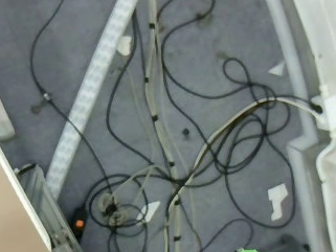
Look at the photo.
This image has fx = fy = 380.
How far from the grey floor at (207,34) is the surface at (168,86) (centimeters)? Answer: 23.3
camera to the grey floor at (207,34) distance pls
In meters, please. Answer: 1.312
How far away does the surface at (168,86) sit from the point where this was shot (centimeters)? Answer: 129.3
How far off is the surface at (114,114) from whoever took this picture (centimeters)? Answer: 125.5
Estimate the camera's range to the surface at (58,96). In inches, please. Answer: 47.2
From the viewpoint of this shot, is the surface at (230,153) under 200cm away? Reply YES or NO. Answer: YES.
